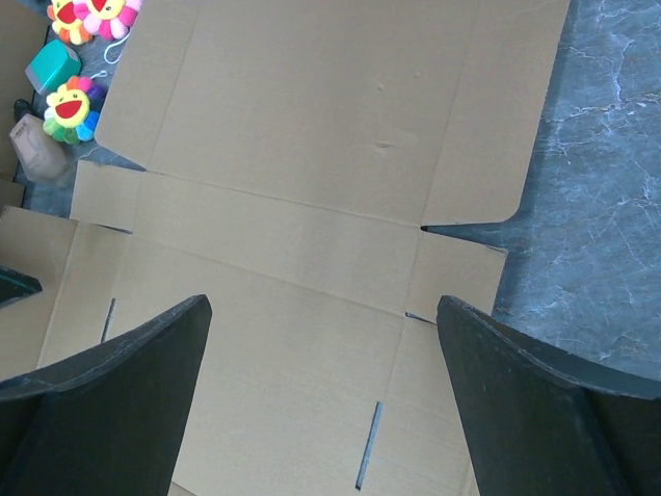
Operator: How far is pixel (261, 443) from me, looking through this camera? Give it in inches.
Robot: about 11.7 in
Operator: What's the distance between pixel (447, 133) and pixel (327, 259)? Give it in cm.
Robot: about 12.1 cm
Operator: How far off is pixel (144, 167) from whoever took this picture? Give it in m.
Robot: about 0.373 m
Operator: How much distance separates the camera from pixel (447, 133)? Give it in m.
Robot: about 0.280 m
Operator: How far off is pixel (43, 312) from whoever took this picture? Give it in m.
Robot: about 0.395 m
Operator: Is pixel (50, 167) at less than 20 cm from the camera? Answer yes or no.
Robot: no
